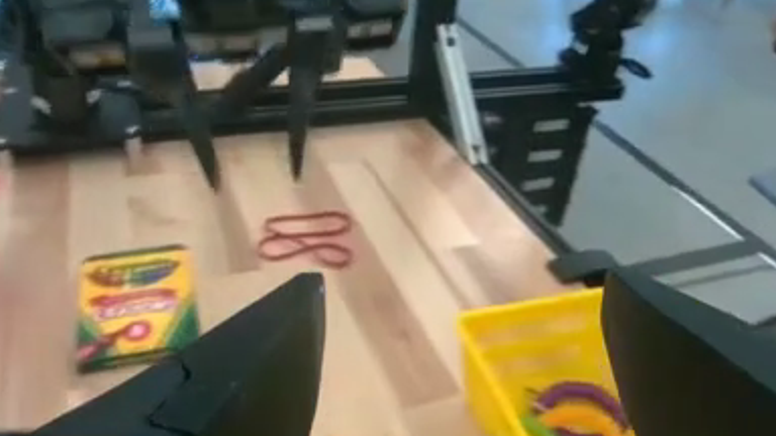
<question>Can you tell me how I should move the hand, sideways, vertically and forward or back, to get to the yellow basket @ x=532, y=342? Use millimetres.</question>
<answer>64 mm to the right, 177 mm down, 256 mm forward.</answer>
